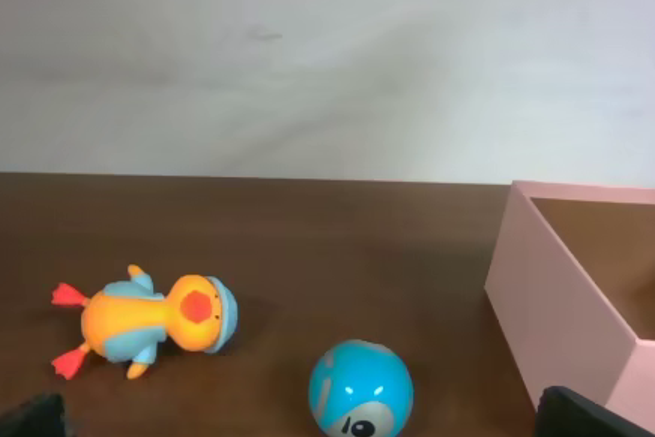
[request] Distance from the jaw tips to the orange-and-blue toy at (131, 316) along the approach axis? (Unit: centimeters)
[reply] 19 centimeters
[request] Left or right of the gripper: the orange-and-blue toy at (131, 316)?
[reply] Left
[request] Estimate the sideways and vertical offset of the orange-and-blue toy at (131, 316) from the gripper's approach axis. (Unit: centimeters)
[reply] 11 centimeters to the left / 11 centimeters down
